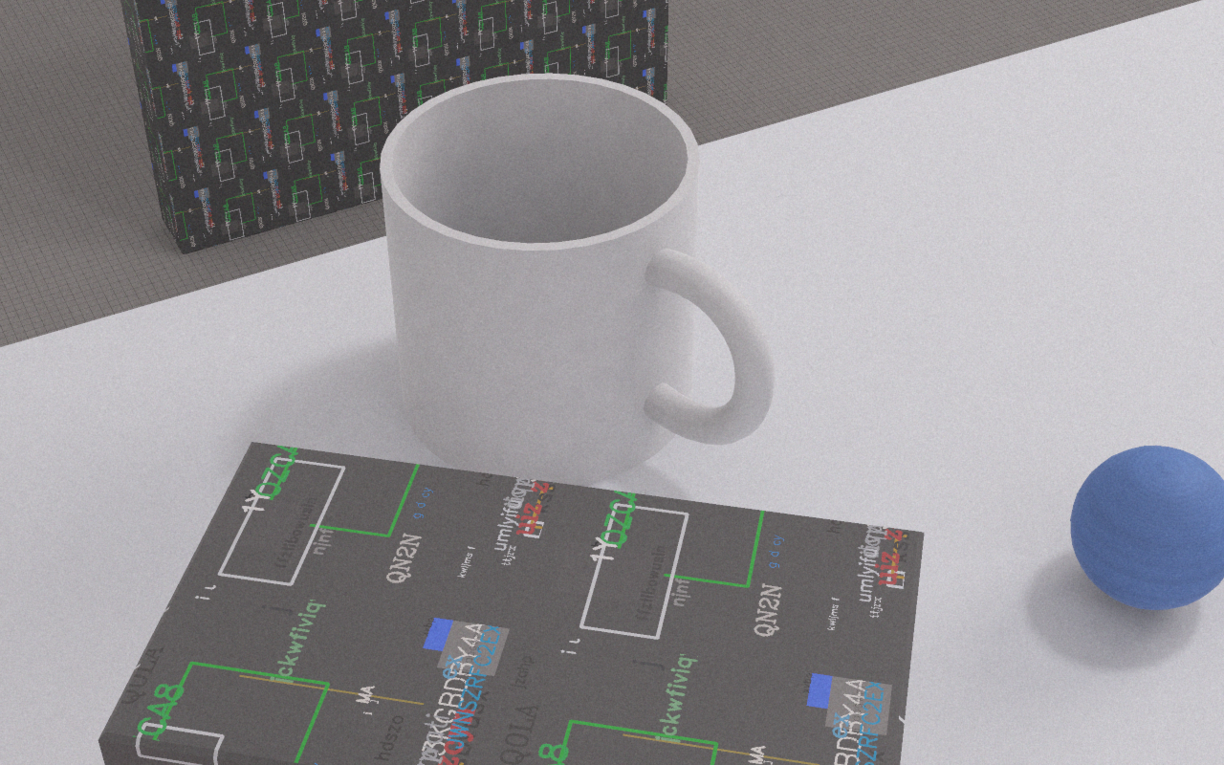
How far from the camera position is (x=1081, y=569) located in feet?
1.57

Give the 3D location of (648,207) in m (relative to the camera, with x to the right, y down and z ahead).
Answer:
(0.010, -0.048, 0.523)

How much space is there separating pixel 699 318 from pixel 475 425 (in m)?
0.09

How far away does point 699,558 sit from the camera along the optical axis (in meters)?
0.26

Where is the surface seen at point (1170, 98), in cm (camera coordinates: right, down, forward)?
(19.1, -9.7, 64.9)

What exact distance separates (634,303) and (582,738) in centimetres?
24.2

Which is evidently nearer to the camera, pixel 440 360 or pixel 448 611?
pixel 448 611

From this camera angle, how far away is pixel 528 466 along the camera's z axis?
0.50 m

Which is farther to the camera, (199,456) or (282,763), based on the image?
(199,456)

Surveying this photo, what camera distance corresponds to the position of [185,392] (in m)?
0.53

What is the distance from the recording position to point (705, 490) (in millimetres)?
501

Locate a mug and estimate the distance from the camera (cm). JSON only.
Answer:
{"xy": [557, 316], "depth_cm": 46.5}

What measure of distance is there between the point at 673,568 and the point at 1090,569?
0.22 meters

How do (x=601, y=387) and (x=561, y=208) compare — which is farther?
(x=561, y=208)

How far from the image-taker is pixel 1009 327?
1.815 ft

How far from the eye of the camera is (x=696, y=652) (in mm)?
250

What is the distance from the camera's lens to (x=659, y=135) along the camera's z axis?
1.654 feet

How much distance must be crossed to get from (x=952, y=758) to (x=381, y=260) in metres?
0.24
